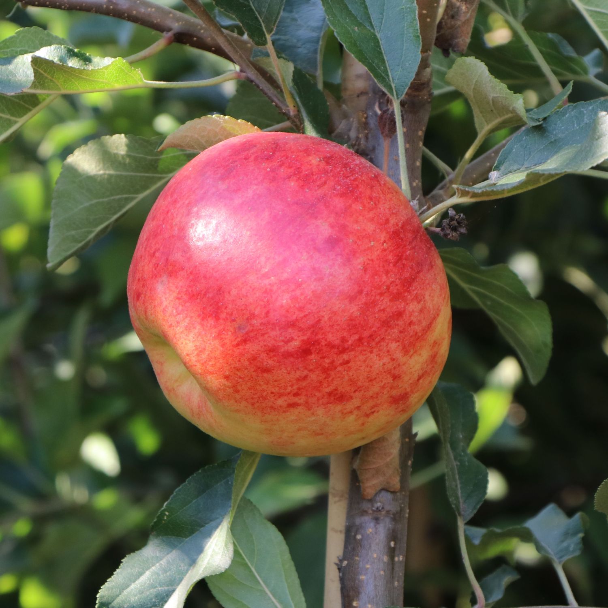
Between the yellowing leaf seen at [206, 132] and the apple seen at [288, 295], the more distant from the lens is the yellowing leaf.
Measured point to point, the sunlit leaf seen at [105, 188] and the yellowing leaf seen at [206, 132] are 0.044 m apart.
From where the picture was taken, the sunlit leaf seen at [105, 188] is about 0.307 m away.
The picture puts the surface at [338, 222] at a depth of 0.244 m.
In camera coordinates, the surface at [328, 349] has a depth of 0.241 m.
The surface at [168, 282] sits 0.250 m from the camera.
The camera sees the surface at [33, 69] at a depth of 0.264 m.
